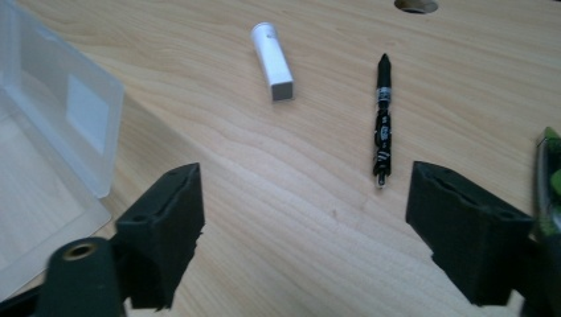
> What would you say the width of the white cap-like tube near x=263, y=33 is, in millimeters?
19 millimeters
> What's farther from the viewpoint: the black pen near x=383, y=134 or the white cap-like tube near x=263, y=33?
the white cap-like tube
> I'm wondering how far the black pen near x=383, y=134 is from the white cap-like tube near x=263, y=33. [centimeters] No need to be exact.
15 centimeters
